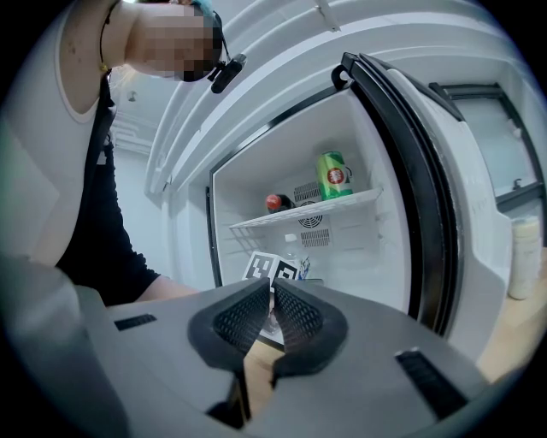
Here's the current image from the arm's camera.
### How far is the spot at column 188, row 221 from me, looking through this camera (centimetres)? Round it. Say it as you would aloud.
one hundred forty-three centimetres

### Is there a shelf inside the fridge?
Yes, there is one.

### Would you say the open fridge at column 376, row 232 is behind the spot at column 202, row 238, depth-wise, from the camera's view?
no

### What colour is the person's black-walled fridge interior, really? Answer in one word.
White

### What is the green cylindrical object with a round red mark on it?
It is a drink can.

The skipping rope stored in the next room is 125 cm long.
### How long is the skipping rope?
125 cm

